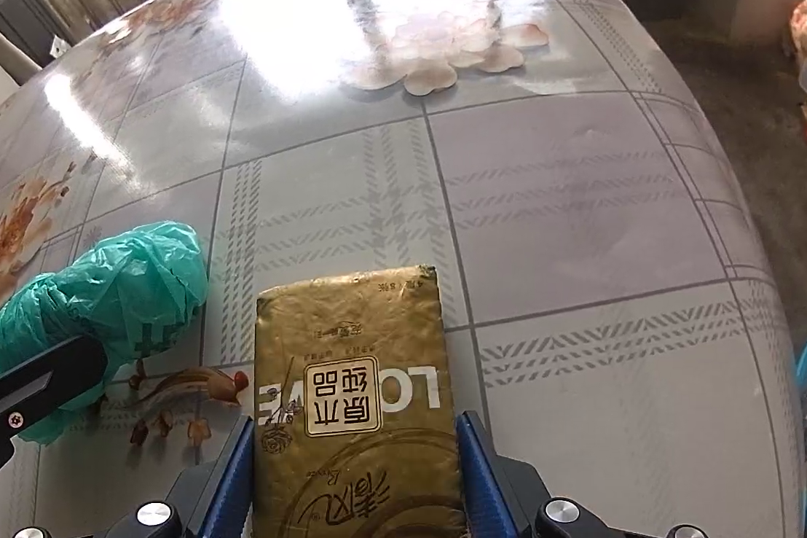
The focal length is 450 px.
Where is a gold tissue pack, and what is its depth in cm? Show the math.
Position in the image: (357, 413)
Edge pixels: (257, 423), (452, 402)
Size in the image = √((452 − 257)² + (423 − 402)²) = 196 px
Actual size ≈ 5.0 cm
Depth = focal length × actual size / size in the image = 450 × 5.0 / 196 = 11.5 cm
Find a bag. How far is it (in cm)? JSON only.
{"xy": [108, 313], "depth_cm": 13.6}
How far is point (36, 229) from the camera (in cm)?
24.2
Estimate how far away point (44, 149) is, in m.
0.293
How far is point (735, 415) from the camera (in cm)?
10.6
